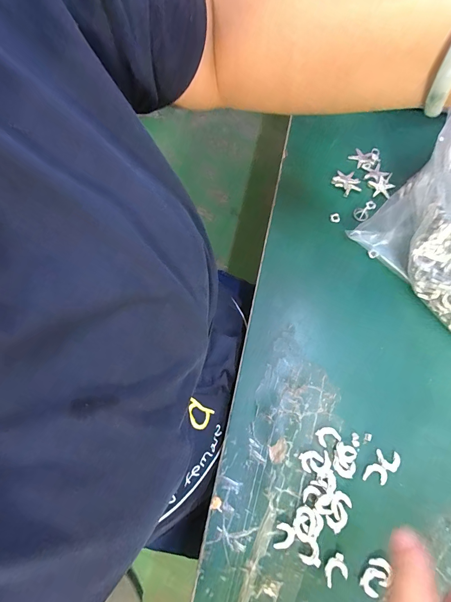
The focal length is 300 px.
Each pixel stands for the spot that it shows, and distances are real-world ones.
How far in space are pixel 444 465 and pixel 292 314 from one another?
18.2 cm

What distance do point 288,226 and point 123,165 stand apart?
219 millimetres

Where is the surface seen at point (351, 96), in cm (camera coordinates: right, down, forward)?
(8.7, -14.1, 20.7)

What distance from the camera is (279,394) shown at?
11.11 inches

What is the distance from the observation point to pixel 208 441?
272 mm

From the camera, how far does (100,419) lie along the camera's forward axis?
0.15m

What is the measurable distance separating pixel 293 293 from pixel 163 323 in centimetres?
17.7

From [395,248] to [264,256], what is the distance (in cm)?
14.1

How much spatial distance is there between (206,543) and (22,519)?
0.599 feet

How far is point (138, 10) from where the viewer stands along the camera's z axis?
174mm

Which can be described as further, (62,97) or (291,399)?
(291,399)

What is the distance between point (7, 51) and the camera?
0.416 ft

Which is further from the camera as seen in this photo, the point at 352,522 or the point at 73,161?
the point at 352,522

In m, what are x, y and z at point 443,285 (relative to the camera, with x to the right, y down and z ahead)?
(0.207, -0.015, 0.285)

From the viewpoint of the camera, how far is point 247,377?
288mm

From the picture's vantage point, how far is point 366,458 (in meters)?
0.26

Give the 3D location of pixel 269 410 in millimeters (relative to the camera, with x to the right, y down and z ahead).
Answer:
(41, 102, 278)

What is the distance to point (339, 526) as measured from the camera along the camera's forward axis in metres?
0.24

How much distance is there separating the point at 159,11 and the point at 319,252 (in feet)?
0.79

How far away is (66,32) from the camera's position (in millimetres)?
142

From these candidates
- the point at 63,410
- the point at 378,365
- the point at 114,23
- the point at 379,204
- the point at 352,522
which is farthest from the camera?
the point at 379,204

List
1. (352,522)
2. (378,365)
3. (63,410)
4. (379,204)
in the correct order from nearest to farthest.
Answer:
(63,410), (352,522), (378,365), (379,204)

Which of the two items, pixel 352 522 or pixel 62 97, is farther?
pixel 352 522
